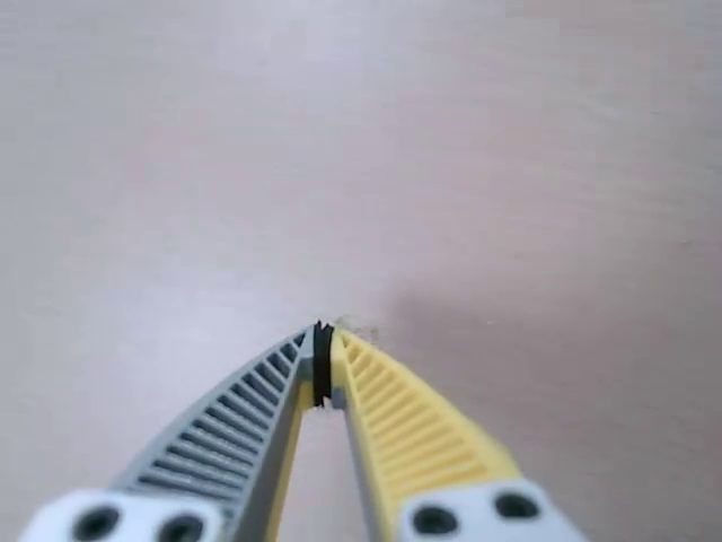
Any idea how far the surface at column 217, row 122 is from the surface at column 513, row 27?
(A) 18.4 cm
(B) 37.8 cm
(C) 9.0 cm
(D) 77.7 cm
(C) 9.0 cm
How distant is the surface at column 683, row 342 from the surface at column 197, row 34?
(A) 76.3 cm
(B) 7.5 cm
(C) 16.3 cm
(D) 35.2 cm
(C) 16.3 cm
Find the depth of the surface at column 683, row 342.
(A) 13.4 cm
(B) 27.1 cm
(A) 13.4 cm
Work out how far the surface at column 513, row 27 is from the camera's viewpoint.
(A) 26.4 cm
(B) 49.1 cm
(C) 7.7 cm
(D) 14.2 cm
(D) 14.2 cm
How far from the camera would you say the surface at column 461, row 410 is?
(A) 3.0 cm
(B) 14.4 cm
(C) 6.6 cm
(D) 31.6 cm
(B) 14.4 cm
